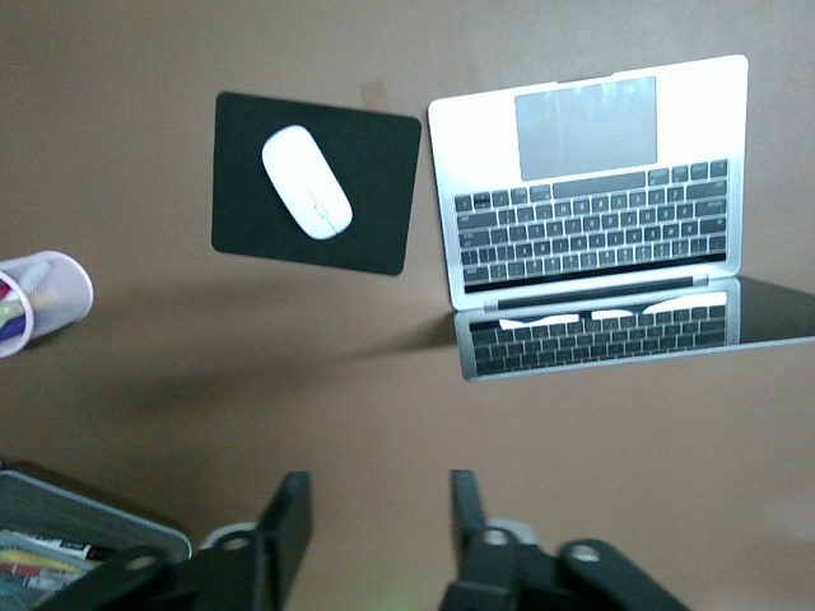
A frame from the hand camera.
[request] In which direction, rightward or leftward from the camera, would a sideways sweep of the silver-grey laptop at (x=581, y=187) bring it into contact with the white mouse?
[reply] leftward
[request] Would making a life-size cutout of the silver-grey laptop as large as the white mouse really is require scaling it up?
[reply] no
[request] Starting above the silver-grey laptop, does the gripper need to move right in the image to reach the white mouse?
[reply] no
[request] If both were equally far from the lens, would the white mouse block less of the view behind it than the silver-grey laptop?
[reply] yes
